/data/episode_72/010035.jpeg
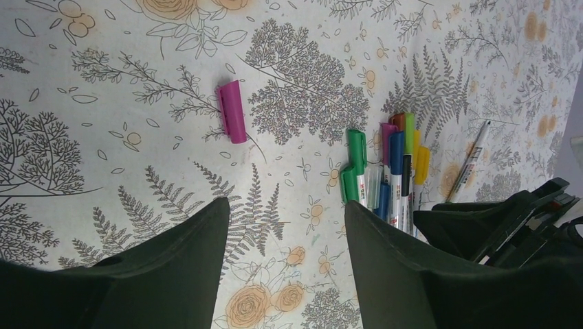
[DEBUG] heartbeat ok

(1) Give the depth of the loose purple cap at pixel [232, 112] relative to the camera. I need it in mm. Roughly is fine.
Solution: About 195 mm
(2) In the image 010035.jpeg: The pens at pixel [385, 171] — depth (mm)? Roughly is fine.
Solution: About 299 mm
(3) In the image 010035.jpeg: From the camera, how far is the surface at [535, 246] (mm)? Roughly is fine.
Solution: About 219 mm
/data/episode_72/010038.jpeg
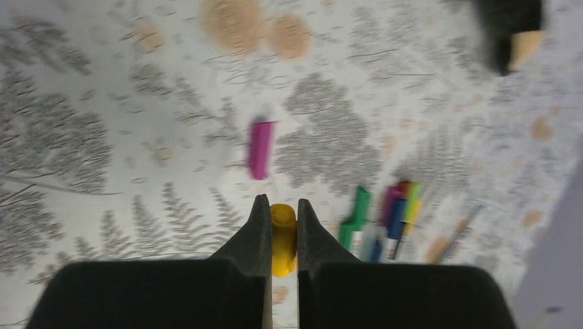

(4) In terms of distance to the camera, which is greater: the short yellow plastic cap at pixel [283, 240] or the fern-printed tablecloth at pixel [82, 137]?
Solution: The fern-printed tablecloth
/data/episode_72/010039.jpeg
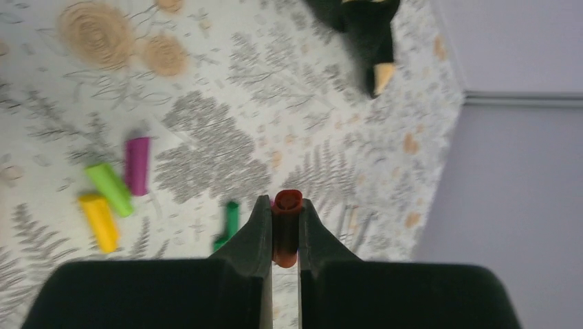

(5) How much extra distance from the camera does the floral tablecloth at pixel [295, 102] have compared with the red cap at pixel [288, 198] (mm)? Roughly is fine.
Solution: About 185 mm
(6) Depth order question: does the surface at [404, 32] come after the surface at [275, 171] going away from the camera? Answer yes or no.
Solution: Yes
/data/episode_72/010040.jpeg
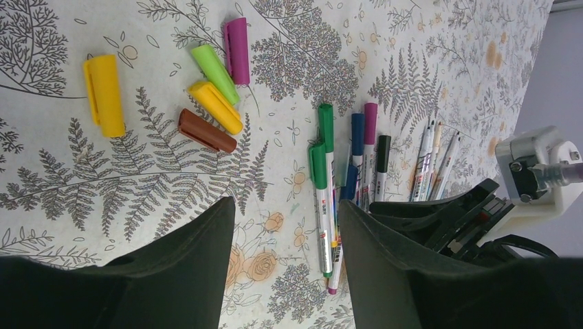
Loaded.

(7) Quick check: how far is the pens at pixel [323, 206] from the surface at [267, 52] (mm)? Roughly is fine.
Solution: About 140 mm
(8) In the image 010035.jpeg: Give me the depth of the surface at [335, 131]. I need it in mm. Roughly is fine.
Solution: About 259 mm
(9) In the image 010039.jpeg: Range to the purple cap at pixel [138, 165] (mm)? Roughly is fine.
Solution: About 200 mm
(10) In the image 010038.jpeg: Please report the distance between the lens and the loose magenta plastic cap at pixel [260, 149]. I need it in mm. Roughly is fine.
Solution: About 204 mm
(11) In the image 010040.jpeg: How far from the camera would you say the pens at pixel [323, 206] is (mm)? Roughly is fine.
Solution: About 271 mm
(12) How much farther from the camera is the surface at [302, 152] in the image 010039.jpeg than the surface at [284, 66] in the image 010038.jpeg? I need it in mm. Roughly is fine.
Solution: 128 mm
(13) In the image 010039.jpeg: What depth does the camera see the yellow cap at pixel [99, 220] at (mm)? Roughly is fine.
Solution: About 188 mm
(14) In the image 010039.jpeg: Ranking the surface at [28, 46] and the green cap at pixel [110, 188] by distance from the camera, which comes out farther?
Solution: The green cap at pixel [110, 188]
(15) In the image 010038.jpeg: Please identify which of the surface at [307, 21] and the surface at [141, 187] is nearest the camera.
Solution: The surface at [141, 187]
